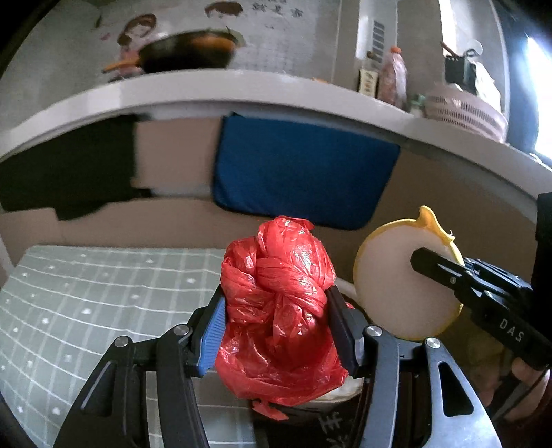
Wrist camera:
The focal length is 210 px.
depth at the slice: no slice in view
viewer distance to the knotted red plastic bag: 9.5 centimetres
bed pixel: not visible
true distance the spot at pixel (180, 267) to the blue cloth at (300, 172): 29.0 centimetres
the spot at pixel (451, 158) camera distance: 29.0 centimetres
